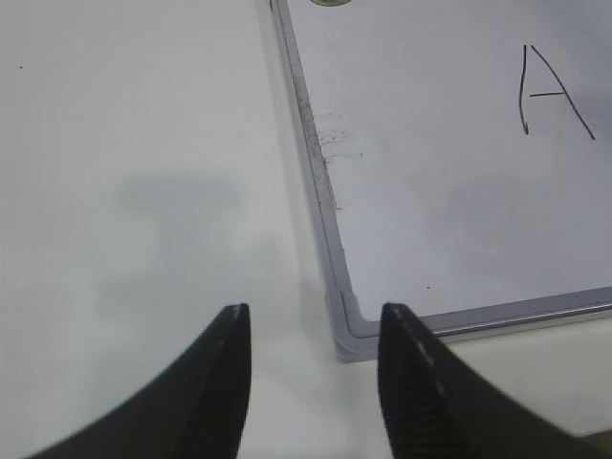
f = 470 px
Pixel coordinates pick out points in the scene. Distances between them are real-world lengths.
est. distance pixel (133, 165) to pixel (125, 63)	5.5 inches
camera-to-pixel (47, 101) distance	18.0 inches
depth reading for pixel (133, 165)	16.0 inches
camera-to-pixel (225, 77) distance	18.3 inches
range offset pixel (409, 33) behind pixel (68, 167)	2.8 inches
